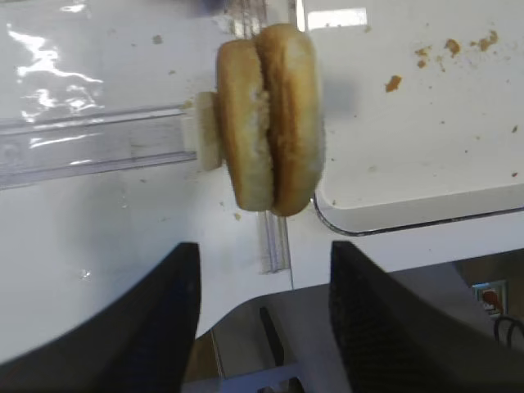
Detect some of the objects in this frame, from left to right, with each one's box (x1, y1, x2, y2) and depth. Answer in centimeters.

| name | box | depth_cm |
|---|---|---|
| clear plastic bar | [0, 106, 196, 188] | 23.8 |
| white tray | [0, 0, 289, 273] | 23.7 |
| sandwich bun | [217, 40, 273, 211] | 16.5 |
| sandwich bun | [255, 24, 325, 216] | 16.3 |
| white tray | [297, 0, 524, 235] | 26.5 |

